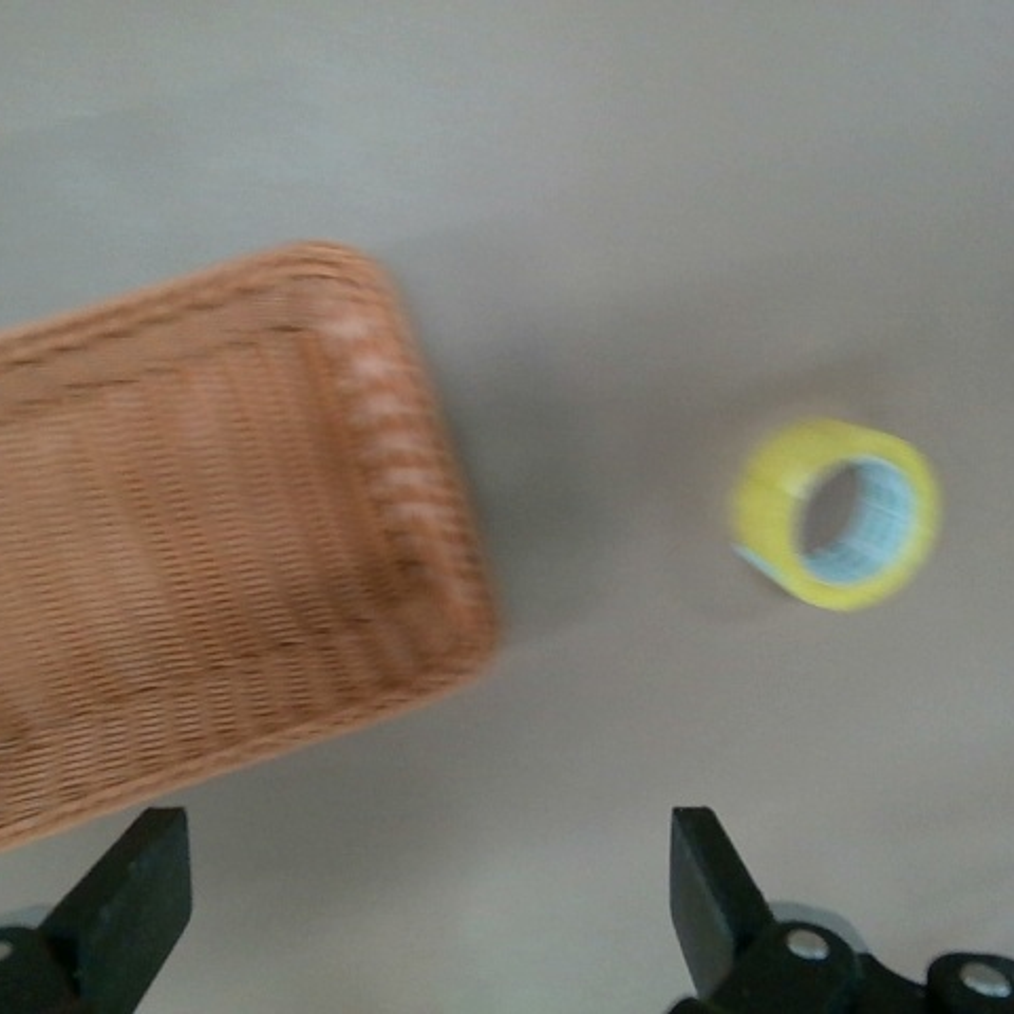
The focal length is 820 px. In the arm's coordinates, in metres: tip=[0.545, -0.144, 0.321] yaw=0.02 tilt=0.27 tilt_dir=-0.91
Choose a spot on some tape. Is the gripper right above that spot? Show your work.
Tape: pixel (837, 514)
Where the gripper would land: (376, 478)
Offset right in the picture: about 0.277 m
Offset up in the picture: about -0.043 m
Picture right, in the arm's axes = (cos(yaw), sin(yaw)) = (cos(0.02), sin(0.02)) = (1.000, 0.020)
Picture up, in the arm's axes = (-sin(yaw), cos(yaw)) = (-0.020, 1.000)
Move = offset right * picture right + offset up * picture up = 0.277 * (1.000, 0.020) + (-0.043) * (-0.020, 1.000) = (0.278, -0.037) m
Target = tip + move = (0.545, -0.144) + (0.278, -0.037) = (0.823, -0.181) m
Distance to move = sqrt(0.278^2 + (-0.037)^2) = 0.280 m
Lined up (within 0.02 m)? 0.280 >= 0.02, so no
